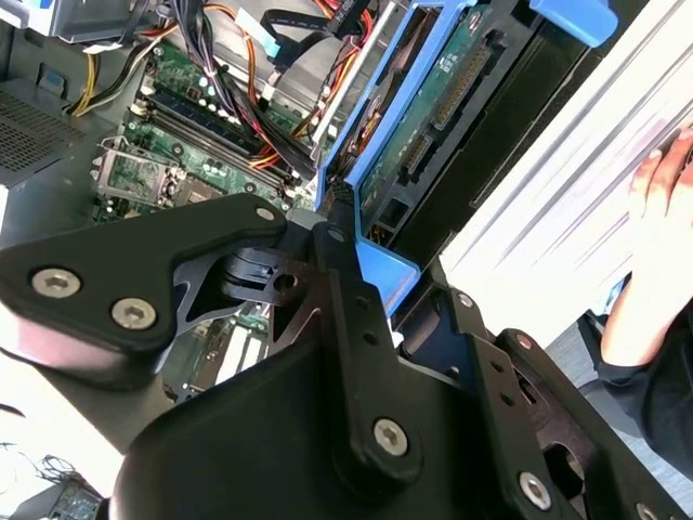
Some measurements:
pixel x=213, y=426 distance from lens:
5.8 centimetres
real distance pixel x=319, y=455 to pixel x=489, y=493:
2.7 centimetres
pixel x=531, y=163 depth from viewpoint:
41.8 centimetres
